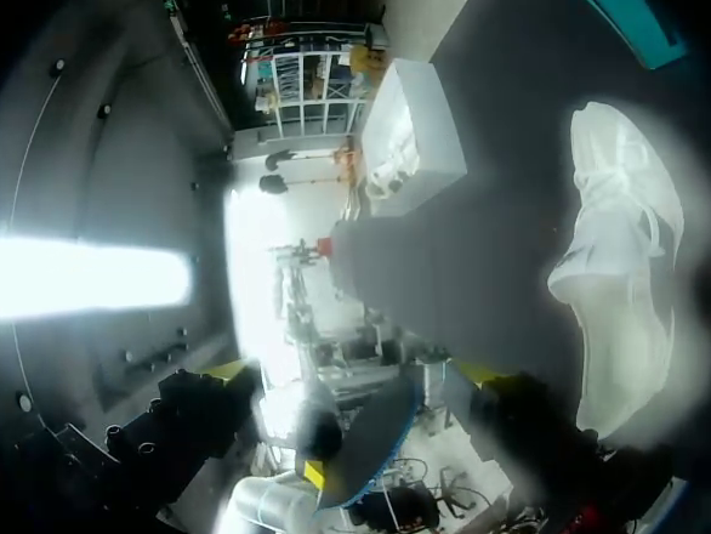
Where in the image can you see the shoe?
(625, 255)

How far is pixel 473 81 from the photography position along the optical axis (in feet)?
1.07

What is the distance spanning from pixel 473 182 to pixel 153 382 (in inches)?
132.62

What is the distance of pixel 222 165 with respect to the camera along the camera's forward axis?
4547 millimetres

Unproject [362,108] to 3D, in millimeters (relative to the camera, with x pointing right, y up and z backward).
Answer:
(115, 2744, -3841)

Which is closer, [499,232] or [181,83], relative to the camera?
[499,232]

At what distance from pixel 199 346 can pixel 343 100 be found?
4.66 metres

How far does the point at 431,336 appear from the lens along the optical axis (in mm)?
669

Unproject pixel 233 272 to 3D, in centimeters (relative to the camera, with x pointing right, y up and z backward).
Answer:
(-231.5, -9.9, -449.2)

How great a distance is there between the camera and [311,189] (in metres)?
4.74

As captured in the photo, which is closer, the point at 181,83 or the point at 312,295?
the point at 181,83

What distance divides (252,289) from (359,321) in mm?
2064

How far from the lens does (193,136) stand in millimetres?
3461

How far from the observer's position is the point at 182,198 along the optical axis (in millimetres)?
3585

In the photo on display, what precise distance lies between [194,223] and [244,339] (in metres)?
2.38

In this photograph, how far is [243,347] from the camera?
4425 mm

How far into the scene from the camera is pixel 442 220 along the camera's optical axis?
550 millimetres
